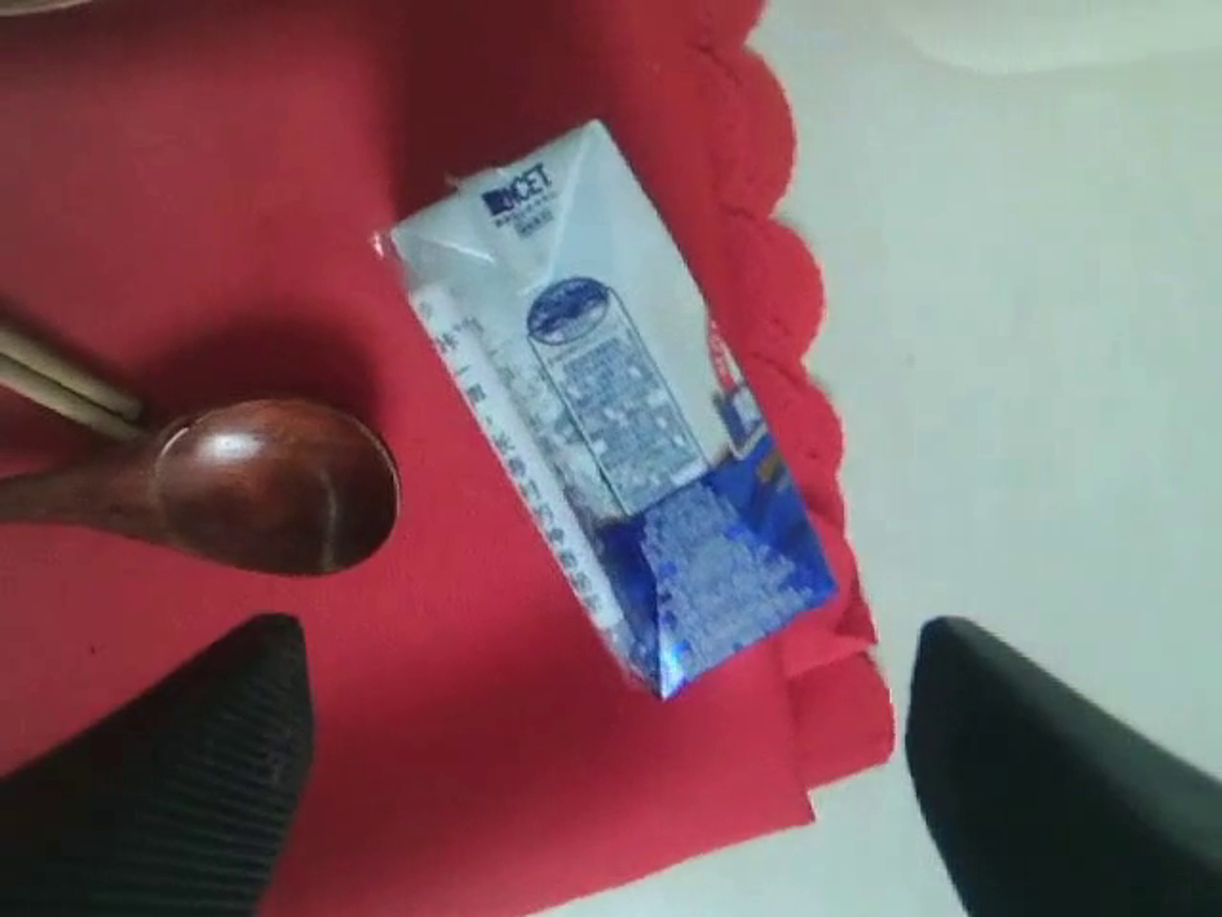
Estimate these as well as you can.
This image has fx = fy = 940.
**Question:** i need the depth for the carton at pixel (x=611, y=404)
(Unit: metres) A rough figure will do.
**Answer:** The camera is 0.17 metres from the carton at pixel (x=611, y=404).

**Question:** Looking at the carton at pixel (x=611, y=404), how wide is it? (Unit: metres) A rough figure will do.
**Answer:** That'd be about 0.05 metres.

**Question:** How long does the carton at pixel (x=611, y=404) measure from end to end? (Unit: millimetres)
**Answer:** 102 millimetres.

